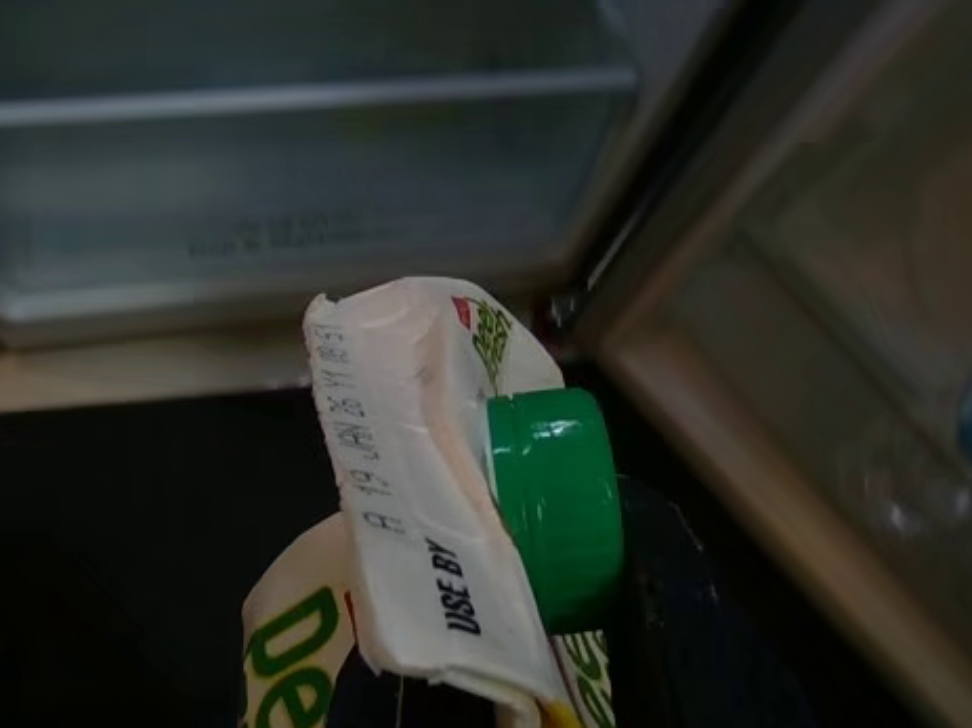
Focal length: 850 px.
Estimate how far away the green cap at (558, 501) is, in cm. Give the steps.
True span ≈ 2.6 cm
Endpoints: (543, 390), (577, 631)
Span in the image = sqrt((577 - 543)^2 + (631 - 390)^2) = 243 px
Distance = focal length * true span / span in the image = 850 * 2.6 / 243 = 9.1 cm
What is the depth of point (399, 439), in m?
0.08
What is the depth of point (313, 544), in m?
0.12
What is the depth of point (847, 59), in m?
0.38
